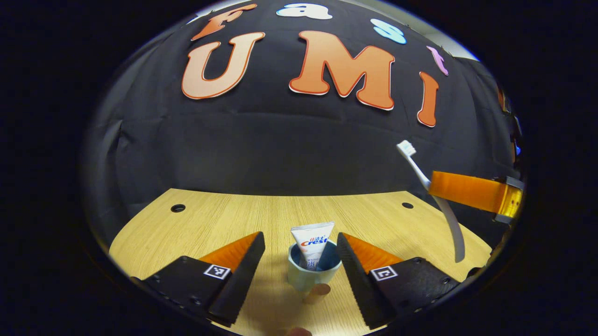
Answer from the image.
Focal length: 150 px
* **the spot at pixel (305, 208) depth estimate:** 492 mm
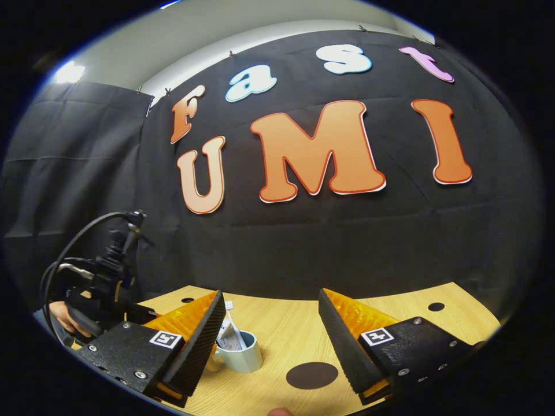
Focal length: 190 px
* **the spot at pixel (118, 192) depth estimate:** 663 mm
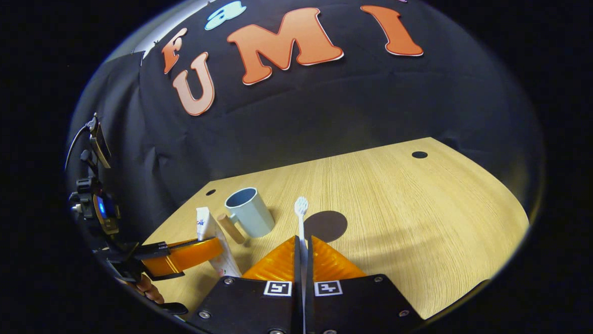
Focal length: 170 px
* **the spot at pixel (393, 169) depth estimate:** 348 mm
